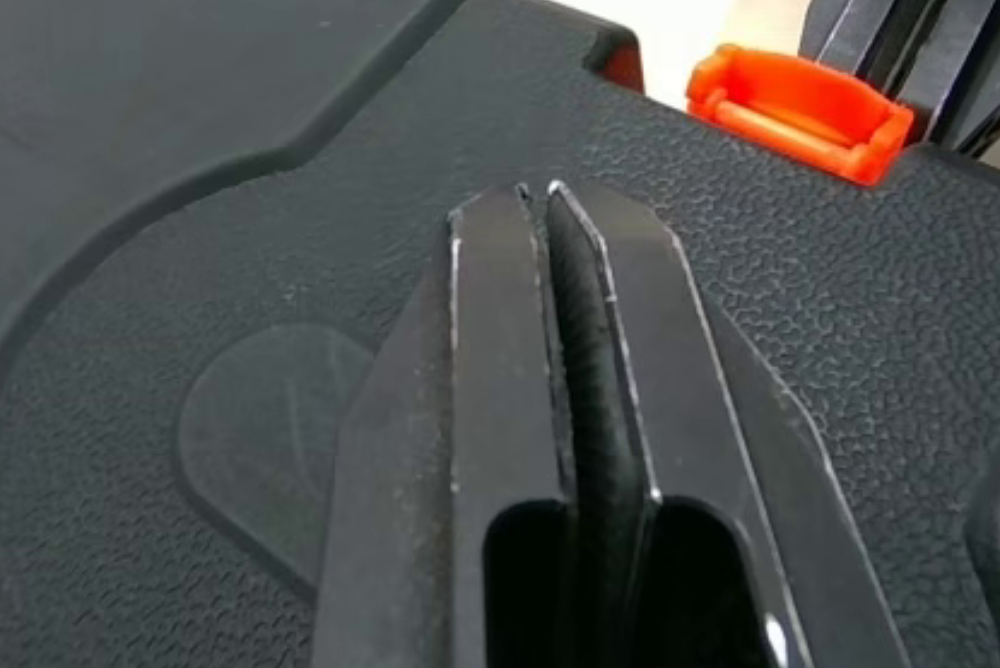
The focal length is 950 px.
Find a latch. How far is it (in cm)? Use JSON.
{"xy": [801, 109], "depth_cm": 12.9}
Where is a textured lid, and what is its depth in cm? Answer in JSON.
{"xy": [203, 406], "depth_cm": 10.9}
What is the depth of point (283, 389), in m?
0.11
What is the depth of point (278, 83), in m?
0.14
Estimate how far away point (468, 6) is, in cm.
15.5
